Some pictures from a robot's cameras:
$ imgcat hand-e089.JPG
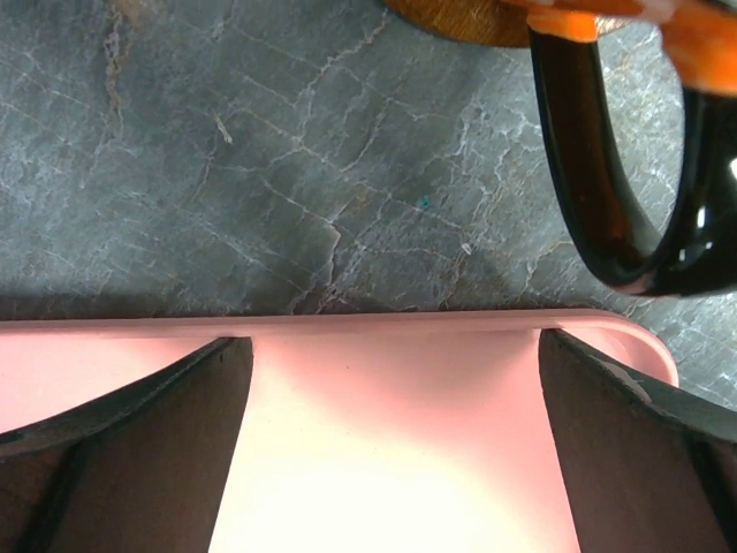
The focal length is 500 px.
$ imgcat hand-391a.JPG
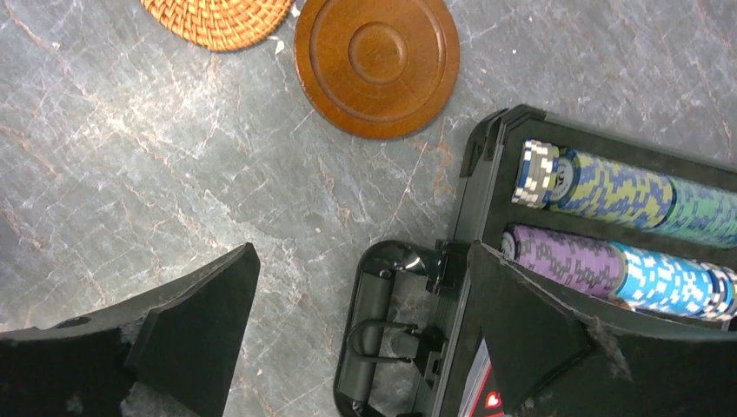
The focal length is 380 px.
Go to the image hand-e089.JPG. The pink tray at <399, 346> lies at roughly 15.6 centimetres from the camera.
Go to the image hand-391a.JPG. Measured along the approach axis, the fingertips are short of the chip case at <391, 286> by 3.7 centimetres.
